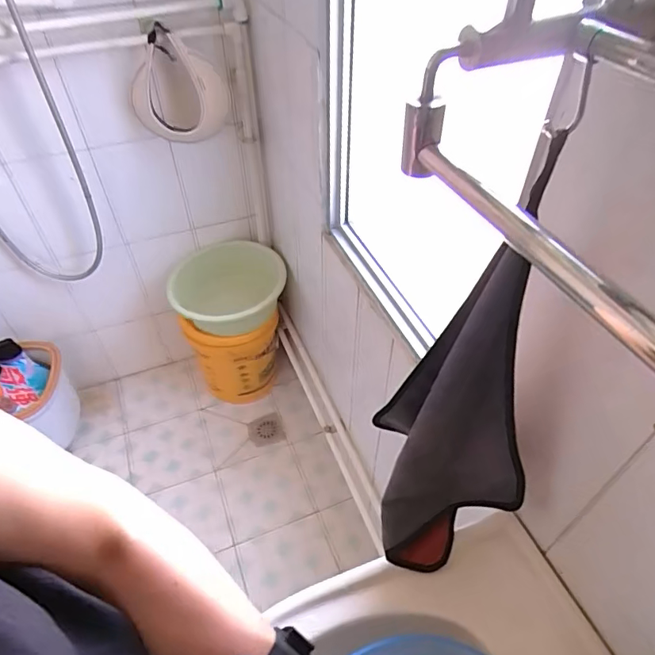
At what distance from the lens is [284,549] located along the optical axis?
4.596 ft

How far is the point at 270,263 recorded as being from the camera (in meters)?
1.514

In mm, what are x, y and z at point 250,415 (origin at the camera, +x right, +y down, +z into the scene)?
(-263, 304, 1645)

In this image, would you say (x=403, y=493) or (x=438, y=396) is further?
(x=403, y=493)

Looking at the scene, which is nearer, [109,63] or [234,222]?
[109,63]

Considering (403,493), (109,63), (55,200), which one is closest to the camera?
(403,493)

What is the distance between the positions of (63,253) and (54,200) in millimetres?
171

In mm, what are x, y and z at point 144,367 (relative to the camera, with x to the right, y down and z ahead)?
(-673, 147, 1762)

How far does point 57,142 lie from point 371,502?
1.191 meters

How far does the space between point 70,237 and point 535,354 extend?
1.208m

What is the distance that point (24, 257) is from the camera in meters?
1.258

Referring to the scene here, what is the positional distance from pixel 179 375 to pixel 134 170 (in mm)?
844

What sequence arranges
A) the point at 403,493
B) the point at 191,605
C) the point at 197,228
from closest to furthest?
1. the point at 191,605
2. the point at 403,493
3. the point at 197,228

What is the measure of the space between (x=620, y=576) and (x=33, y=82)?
1220mm

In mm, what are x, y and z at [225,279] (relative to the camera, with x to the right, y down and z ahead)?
(-346, -163, 1627)

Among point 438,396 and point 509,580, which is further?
point 509,580

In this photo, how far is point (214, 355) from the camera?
1.464m

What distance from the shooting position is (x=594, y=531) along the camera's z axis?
0.552 m

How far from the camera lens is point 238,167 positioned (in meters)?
1.327

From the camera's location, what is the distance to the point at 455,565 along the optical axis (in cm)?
61.8

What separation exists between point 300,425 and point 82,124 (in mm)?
1099

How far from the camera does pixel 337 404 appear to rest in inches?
53.47

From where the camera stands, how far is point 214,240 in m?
1.448
